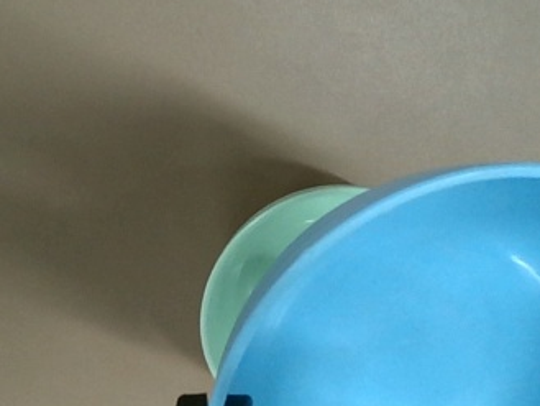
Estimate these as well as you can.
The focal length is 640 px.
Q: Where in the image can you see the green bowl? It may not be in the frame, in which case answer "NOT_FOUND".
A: [245, 260]
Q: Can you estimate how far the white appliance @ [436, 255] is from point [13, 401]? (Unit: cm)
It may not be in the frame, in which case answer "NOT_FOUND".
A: NOT_FOUND
